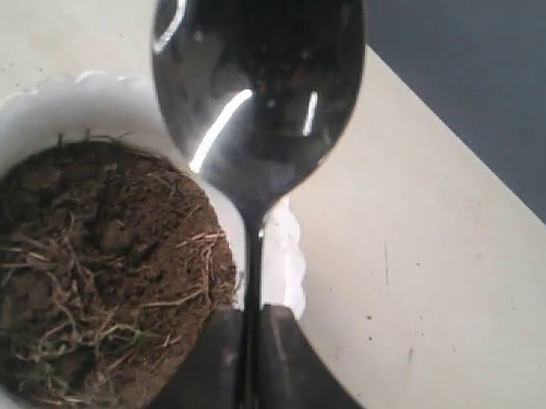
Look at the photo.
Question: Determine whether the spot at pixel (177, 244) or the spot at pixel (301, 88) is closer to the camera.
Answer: spot at pixel (301, 88)

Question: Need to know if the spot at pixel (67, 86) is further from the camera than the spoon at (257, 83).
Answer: Yes.

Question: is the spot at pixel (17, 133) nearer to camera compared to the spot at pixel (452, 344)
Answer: Yes.

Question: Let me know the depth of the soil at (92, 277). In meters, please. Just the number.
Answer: 0.176

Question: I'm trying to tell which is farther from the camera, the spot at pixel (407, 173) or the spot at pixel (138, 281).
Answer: spot at pixel (407, 173)

